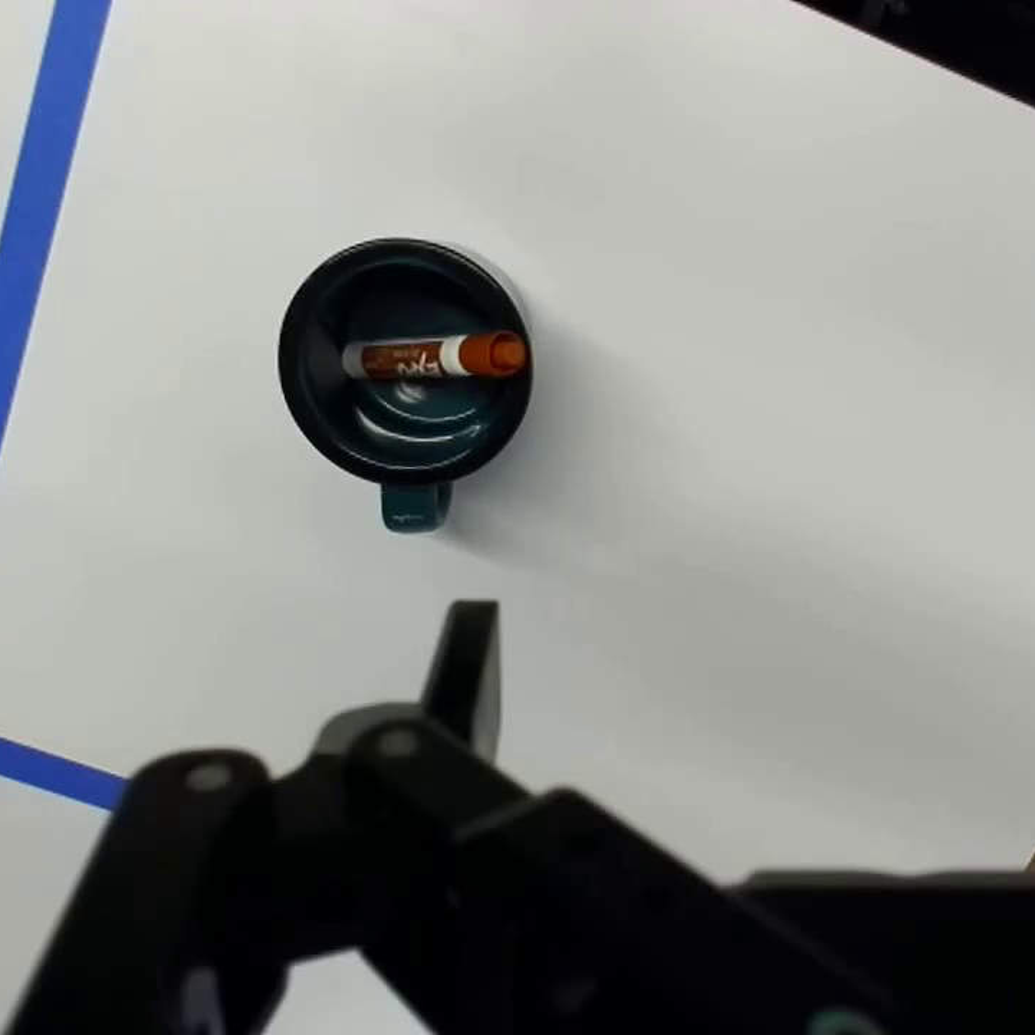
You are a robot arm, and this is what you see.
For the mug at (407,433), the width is 0.105m.
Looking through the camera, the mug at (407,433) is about 0.499m away.
